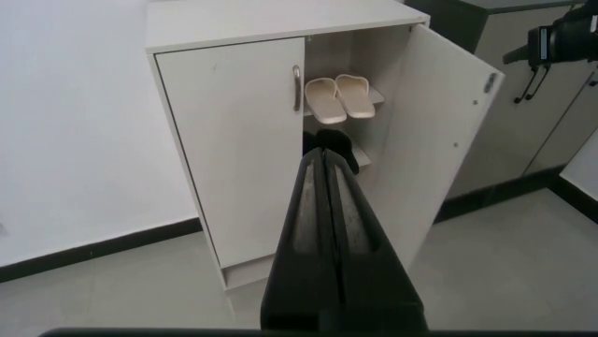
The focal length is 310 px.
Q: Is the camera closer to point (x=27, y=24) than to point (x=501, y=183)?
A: Yep
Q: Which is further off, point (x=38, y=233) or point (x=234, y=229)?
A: point (x=38, y=233)
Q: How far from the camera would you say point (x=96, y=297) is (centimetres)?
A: 107.6
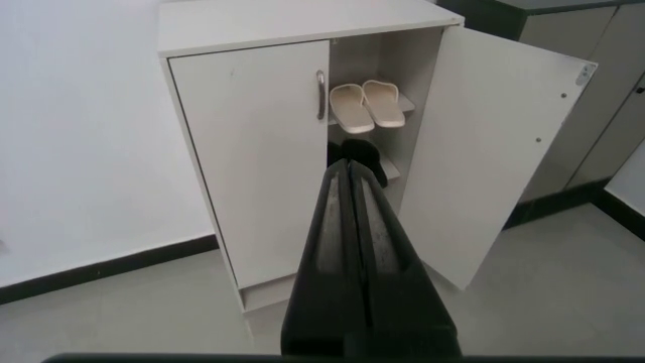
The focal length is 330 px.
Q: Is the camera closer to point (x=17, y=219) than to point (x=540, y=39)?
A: Nope
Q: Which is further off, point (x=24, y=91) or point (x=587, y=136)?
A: point (x=587, y=136)
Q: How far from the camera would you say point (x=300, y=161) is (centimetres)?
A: 73.7
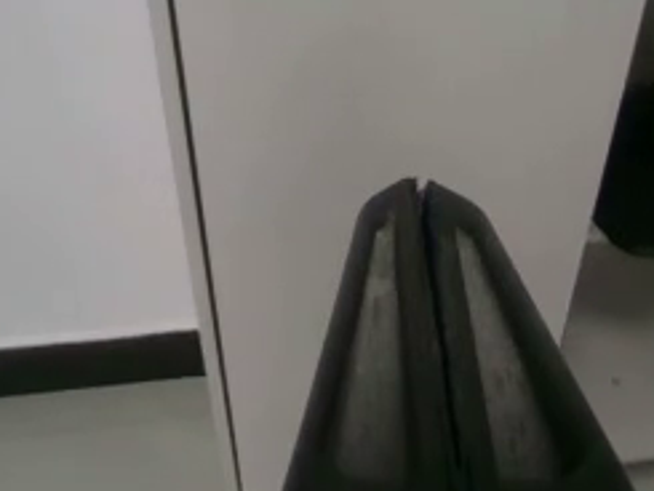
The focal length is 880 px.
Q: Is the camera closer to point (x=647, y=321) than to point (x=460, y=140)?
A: Nope
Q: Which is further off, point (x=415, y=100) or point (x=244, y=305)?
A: point (x=244, y=305)
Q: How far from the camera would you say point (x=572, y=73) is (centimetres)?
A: 52.5
